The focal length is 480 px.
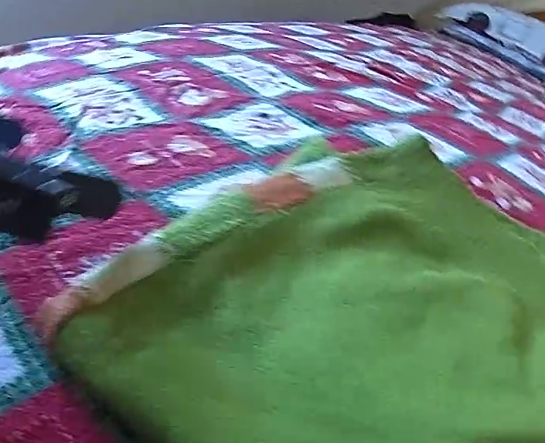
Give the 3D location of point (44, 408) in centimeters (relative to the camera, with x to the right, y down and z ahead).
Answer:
(-8.5, 6.2, 14.9)

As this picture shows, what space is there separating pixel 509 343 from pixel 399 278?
2.37 inches

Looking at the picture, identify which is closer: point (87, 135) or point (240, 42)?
point (87, 135)

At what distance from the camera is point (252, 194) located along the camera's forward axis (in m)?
0.239

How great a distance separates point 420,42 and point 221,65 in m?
0.688

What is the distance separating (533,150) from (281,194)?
16.01 inches

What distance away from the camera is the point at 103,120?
0.371 metres

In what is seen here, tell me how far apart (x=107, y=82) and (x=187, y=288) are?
34.1 centimetres

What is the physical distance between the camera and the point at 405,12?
181.8 cm

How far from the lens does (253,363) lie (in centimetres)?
16.9

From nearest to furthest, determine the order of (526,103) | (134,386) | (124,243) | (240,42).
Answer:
1. (134,386)
2. (124,243)
3. (240,42)
4. (526,103)

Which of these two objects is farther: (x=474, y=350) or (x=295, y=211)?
(x=295, y=211)

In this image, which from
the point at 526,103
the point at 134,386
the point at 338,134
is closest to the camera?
the point at 134,386

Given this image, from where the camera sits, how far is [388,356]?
0.176m

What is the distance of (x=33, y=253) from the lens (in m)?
0.221

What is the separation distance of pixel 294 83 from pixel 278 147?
0.597 ft

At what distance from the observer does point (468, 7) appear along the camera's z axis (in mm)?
1339

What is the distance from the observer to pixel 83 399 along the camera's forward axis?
156 millimetres

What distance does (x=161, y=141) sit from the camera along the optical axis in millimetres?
347

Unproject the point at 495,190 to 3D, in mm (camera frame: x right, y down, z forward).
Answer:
(176, -33, 357)

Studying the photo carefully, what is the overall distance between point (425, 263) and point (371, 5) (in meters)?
1.977

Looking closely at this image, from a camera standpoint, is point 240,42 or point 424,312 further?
point 240,42

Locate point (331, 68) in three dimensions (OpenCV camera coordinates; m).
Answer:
(0.071, -0.204, 0.601)
